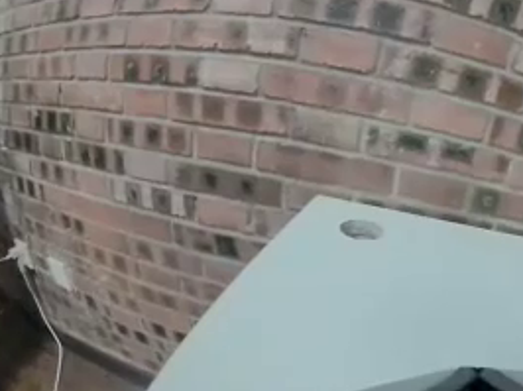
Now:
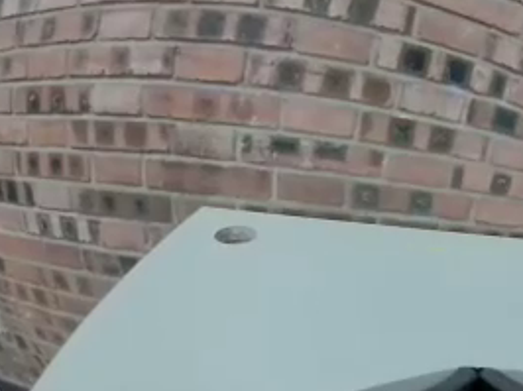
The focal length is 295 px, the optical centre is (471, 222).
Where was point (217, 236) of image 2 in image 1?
[341, 229]
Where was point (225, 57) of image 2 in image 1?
[356, 45]
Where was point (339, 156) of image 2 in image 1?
[465, 158]
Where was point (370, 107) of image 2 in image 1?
[503, 111]
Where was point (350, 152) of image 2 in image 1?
[478, 155]
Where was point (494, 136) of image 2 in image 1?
out of view
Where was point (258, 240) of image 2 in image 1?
[384, 238]
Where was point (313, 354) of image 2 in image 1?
hidden
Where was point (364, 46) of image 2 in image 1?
[503, 48]
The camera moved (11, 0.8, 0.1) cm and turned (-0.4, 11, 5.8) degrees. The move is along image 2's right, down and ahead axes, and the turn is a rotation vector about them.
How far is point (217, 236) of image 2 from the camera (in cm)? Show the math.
Match in image 1: (341, 229)
Lens distortion: too large to triangulate
Depth by eye ≈ 33.0 cm
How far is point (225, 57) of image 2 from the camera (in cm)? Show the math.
Match in image 1: (356, 45)
Lens distortion: too large to triangulate
Depth by eye ≈ 33.5 cm
